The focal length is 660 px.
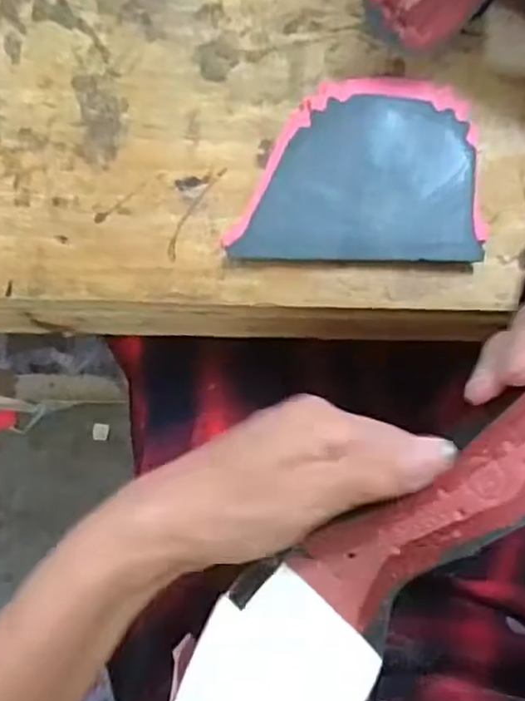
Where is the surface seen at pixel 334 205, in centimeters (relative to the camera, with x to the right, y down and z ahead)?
(3.8, -7.0, 36.4)

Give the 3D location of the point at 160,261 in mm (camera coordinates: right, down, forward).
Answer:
(-53, -43, 377)

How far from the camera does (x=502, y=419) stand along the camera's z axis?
0.254 metres

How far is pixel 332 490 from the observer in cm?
24.5

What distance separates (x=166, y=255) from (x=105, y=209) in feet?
0.133

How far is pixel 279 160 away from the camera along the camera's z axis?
37.3 cm

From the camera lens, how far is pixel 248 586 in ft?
0.895

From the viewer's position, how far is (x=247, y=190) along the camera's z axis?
381 millimetres

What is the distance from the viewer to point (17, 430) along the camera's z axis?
104.3cm

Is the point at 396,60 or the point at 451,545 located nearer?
the point at 451,545

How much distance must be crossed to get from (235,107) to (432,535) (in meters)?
0.251

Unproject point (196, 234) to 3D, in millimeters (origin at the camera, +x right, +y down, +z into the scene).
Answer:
(-34, -57, 377)

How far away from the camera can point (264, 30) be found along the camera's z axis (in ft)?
1.295

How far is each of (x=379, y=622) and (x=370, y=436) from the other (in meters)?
0.097

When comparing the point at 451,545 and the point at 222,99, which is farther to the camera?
the point at 222,99

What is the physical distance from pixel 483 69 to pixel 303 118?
103 millimetres

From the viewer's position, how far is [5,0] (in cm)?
40.6

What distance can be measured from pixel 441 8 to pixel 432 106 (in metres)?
0.041

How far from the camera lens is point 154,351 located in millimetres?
478
